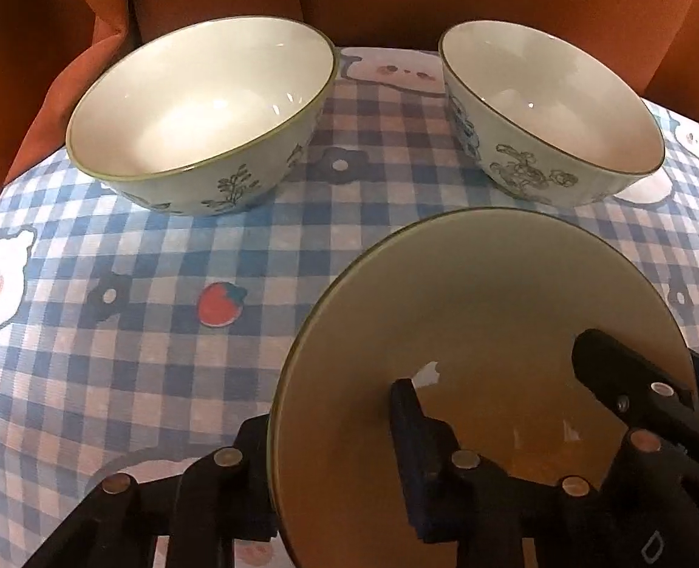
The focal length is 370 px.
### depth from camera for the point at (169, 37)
roughly 15.4 cm

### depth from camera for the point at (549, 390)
roughly 11.9 cm

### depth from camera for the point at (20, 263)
roughly 17.1 cm

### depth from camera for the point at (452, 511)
roughly 6.4 cm

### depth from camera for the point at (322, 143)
roughly 20.8 cm

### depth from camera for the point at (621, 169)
roughly 15.2 cm

